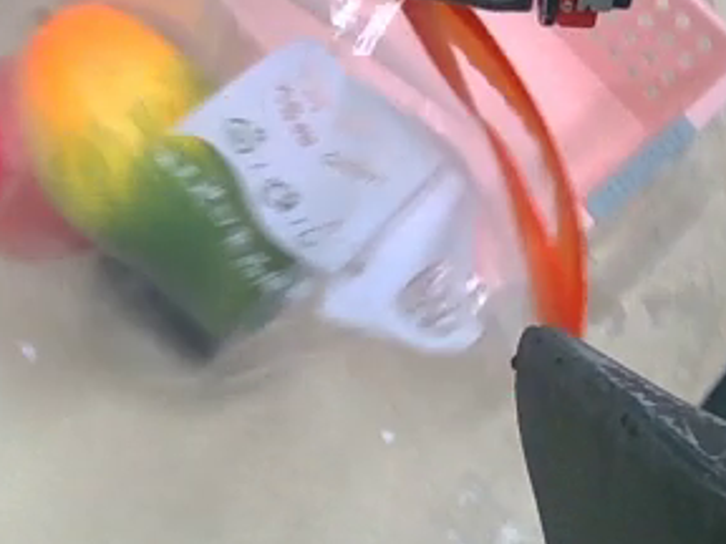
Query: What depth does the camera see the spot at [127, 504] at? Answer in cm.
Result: Depth: 41.0 cm.
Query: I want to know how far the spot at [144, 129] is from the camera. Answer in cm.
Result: That's 28.5 cm.
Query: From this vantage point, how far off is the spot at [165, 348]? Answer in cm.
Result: Roughly 43.8 cm from the viewpoint.
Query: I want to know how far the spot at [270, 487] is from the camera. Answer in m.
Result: Close to 0.431 m.
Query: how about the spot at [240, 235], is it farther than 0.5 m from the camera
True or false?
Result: false
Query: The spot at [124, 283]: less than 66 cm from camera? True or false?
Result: true
